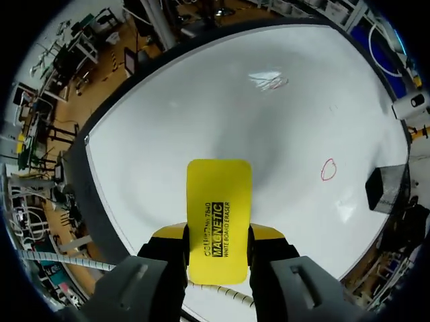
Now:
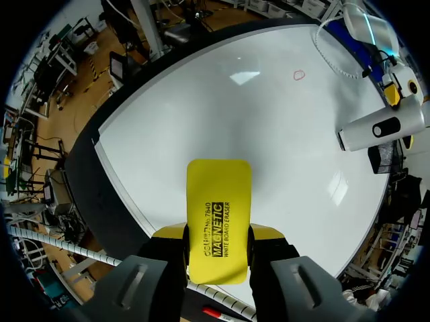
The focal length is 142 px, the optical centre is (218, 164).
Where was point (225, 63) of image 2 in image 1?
[190, 73]
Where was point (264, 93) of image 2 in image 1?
[222, 106]
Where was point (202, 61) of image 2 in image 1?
[170, 72]
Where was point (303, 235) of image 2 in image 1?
hidden
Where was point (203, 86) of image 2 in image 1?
[162, 101]
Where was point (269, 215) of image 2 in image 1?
hidden
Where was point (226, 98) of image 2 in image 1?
[179, 114]
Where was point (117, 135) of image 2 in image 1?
[100, 140]
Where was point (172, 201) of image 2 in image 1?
[127, 202]
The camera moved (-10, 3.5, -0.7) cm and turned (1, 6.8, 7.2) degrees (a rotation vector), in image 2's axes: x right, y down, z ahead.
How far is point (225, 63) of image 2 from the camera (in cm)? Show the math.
In image 1: (190, 73)
Lens distortion: too large to triangulate
Depth: about 20.1 cm
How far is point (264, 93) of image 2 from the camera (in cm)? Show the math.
In image 1: (222, 106)
Lens distortion: too large to triangulate
Depth: about 19.6 cm
